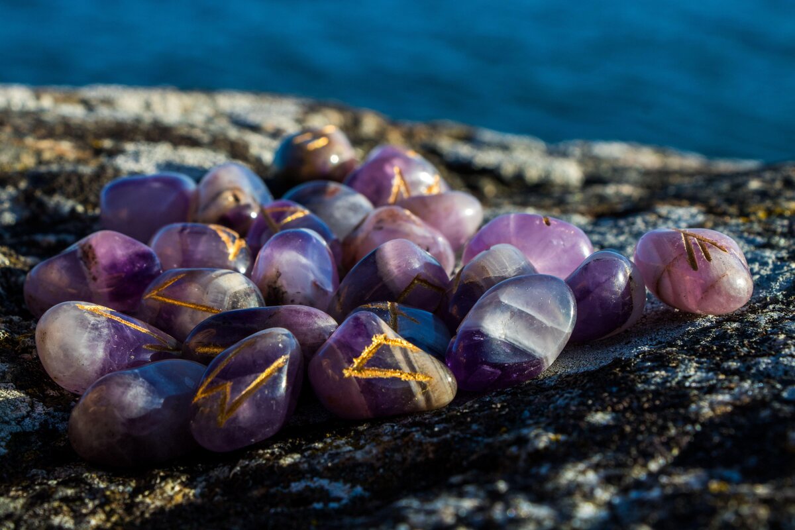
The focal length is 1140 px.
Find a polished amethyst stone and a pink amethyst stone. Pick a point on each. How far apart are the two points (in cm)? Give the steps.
Polished amethyst stone: at (254, 322), depth ≈ 17.3 cm
Pink amethyst stone: at (377, 371), depth ≈ 16.4 cm
Difference across the image ≈ 2.0 cm
Depth difference = 17.3 − 16.4 = 0.9 cm
Straight-line distance = √(difference across the image² + depth difference²) = √(2.0² + 0.9²) = 2.2 cm
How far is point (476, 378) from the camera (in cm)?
17.0
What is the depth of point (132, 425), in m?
0.16
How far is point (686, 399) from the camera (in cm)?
15.2
